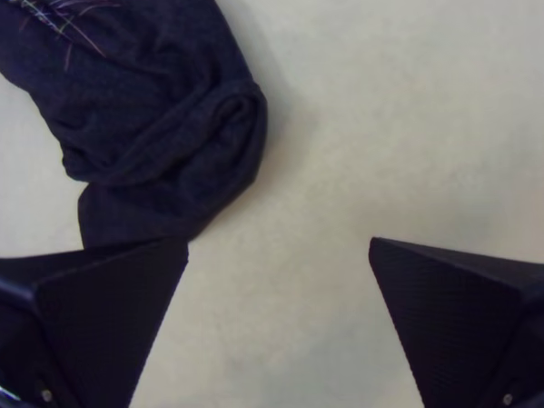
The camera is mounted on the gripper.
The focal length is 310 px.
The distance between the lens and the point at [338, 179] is 203mm.
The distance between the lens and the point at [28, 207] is 216mm.
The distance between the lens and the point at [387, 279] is 99mm.
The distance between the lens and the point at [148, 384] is 232mm.
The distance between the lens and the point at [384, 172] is 201mm.
